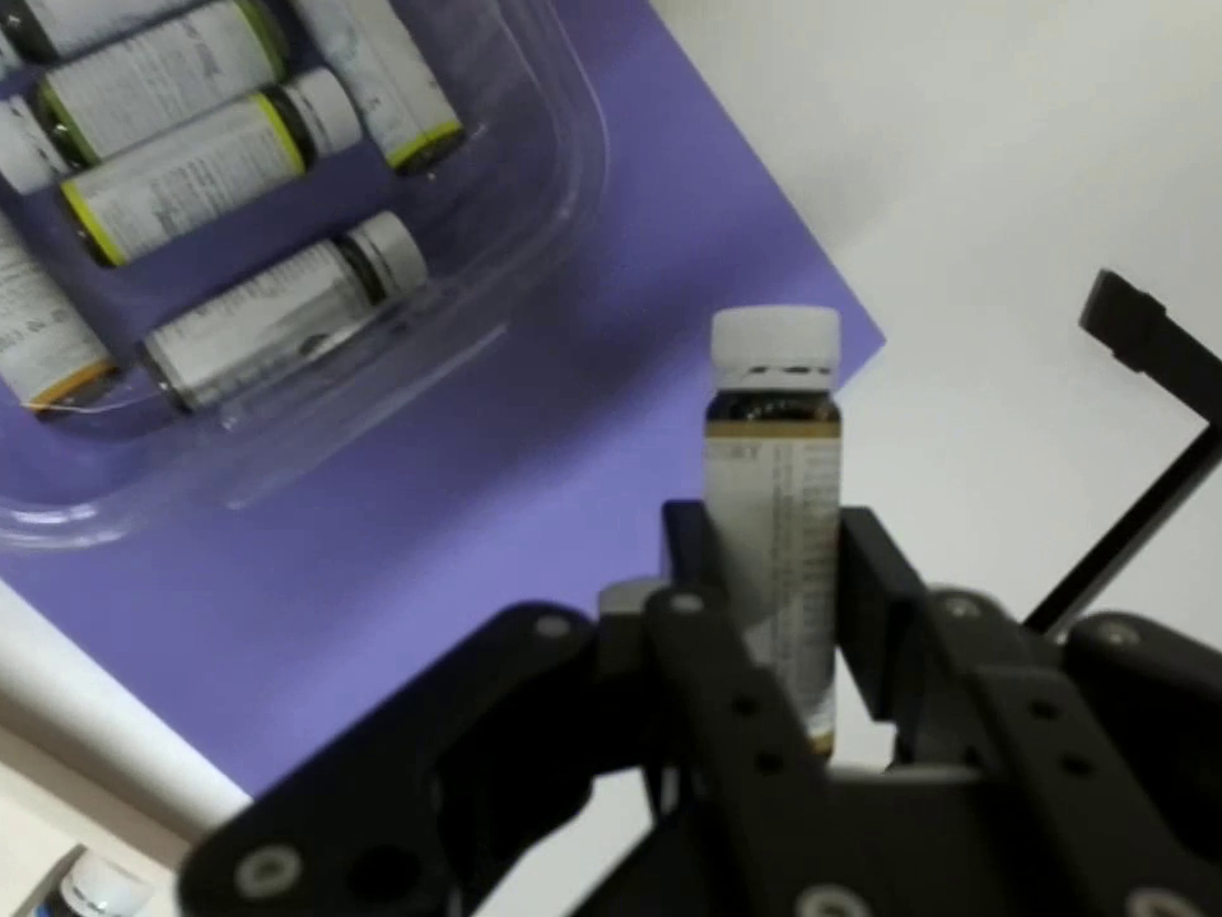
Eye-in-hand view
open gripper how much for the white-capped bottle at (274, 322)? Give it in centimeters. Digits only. 2.7
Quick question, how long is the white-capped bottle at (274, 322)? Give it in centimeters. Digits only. 7.8
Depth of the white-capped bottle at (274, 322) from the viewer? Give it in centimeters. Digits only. 25.1
